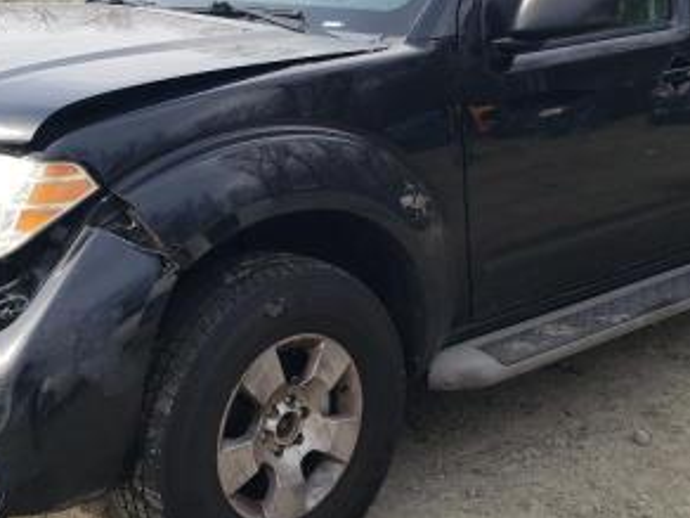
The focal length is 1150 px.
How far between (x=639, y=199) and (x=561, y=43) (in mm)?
669

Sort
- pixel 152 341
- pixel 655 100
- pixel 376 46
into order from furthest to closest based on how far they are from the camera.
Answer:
pixel 655 100 > pixel 376 46 > pixel 152 341

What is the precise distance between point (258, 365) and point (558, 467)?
4.33ft

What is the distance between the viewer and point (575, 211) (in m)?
3.72

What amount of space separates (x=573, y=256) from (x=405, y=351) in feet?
2.40

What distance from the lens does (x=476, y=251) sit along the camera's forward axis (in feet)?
11.3

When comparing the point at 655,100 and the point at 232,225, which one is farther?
the point at 655,100

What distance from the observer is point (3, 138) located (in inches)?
103

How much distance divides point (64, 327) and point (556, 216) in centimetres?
172

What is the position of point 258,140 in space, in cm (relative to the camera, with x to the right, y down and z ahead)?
(-22, -30, 287)

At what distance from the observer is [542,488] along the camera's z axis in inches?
144

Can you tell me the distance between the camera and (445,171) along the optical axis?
3301mm

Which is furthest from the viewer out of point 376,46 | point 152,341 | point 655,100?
point 655,100

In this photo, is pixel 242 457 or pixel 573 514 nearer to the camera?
pixel 242 457

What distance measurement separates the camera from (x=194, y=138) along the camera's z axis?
9.11 feet

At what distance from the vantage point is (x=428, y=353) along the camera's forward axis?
3389 mm

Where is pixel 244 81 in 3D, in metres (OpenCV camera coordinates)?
(-0.26, -0.45, 2.91)

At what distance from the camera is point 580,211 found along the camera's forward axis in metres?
3.74

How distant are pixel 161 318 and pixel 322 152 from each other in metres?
0.61

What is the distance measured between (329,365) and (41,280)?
0.82 m

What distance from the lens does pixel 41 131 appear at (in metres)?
2.59

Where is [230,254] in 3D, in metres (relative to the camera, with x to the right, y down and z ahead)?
(-0.30, -0.01, 2.97)
